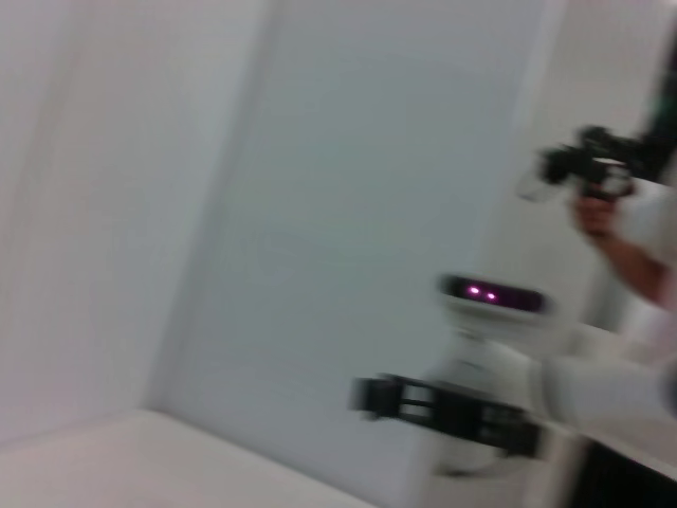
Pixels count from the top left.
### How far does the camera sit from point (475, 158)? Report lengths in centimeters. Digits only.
89.0

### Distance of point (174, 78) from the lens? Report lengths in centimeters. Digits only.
74.4

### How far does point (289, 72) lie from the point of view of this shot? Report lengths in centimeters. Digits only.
93.2

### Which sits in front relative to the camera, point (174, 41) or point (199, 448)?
point (174, 41)

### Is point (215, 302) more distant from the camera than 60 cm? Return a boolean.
True

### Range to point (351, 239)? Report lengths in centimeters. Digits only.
91.3

